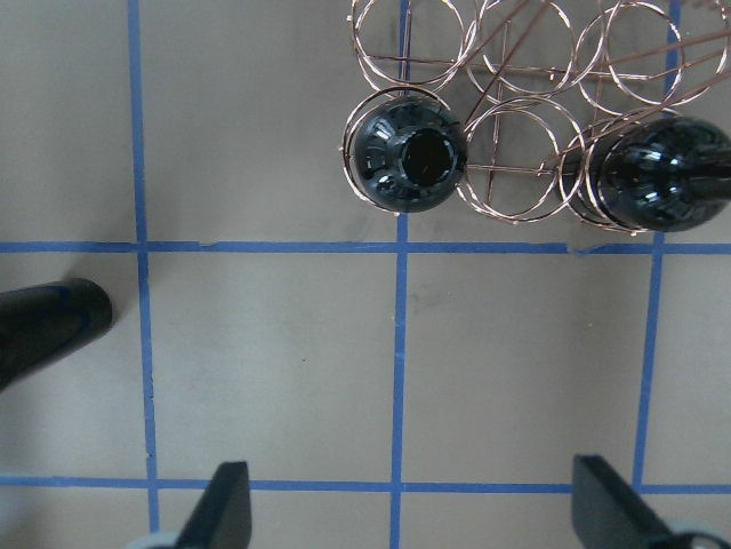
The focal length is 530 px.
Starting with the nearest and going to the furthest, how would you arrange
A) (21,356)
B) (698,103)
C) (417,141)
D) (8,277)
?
(417,141)
(21,356)
(698,103)
(8,277)

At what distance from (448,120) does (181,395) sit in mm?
367

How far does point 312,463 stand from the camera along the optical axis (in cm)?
52.3

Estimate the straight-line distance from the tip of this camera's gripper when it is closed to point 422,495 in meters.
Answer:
0.40

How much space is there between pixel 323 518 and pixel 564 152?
0.41 metres

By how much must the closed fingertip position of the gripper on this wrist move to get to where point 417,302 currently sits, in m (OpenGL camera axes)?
(0.035, 0.031, -0.339)

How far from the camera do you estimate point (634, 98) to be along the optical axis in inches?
18.48

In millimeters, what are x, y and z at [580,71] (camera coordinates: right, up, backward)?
(185, 176, -461)

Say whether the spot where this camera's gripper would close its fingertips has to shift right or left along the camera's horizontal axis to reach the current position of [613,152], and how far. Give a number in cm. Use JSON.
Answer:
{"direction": "right", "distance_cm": 15.2}

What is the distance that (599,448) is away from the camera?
0.52 metres

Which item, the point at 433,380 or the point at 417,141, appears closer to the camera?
the point at 417,141

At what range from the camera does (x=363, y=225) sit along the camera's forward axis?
49.0 cm

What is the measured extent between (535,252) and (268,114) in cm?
27.3

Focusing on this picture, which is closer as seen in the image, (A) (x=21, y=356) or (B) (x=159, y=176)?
(A) (x=21, y=356)

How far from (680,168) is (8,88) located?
1.787 feet

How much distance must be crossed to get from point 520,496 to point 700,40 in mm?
450

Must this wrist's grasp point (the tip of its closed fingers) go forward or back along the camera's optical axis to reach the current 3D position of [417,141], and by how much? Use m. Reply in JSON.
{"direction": "forward", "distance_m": 0.070}

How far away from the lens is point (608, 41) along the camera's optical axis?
461 millimetres

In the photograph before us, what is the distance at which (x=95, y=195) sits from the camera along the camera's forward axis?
490 millimetres

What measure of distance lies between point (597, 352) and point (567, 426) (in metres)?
0.08

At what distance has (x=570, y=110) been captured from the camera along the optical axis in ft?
1.54

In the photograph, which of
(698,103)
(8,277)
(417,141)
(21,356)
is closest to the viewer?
(417,141)

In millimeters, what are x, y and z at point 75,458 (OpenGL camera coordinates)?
(-290, -182, -526)

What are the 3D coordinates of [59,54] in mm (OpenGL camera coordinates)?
(-276, 197, -473)

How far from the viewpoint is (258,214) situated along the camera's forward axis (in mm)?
490

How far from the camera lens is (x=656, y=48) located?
463 mm

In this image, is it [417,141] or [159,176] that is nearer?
[417,141]
